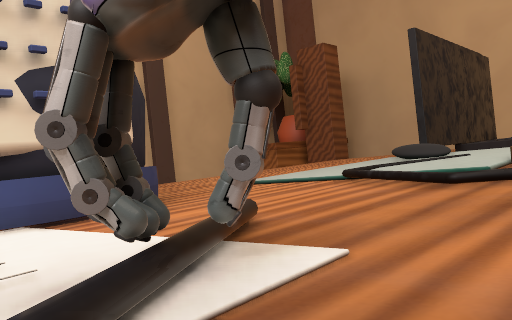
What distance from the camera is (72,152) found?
0.527 ft

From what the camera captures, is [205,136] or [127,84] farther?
[205,136]

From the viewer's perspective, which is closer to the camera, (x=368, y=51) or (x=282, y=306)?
(x=282, y=306)

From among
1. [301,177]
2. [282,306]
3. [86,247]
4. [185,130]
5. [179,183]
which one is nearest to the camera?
[282,306]

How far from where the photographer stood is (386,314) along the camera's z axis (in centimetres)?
12.8

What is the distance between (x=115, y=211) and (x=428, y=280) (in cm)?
11.7

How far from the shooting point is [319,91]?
8.691ft

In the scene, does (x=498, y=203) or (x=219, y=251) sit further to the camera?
(x=498, y=203)

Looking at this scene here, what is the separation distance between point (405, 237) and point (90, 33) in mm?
179

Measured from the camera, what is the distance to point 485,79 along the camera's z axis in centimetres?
169.5

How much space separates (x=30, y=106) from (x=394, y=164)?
631 mm

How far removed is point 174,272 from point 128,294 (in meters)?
0.040

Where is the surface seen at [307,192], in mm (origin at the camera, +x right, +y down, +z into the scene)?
(65, 41, 552)

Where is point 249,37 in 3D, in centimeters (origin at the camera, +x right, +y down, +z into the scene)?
(-0.3, -5.5, 19.4)

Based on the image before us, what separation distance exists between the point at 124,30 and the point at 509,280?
0.165m

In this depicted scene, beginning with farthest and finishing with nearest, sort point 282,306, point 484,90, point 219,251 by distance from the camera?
1. point 484,90
2. point 219,251
3. point 282,306

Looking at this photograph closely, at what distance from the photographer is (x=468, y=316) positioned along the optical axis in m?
0.120

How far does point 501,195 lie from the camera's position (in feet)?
1.129

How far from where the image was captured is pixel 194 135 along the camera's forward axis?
2676 millimetres

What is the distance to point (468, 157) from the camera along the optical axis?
84.2cm

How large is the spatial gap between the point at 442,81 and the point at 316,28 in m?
2.107

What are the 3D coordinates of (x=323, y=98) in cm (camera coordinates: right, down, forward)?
(40.9, -37.3, 263.4)

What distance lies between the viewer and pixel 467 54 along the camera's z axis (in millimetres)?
1538
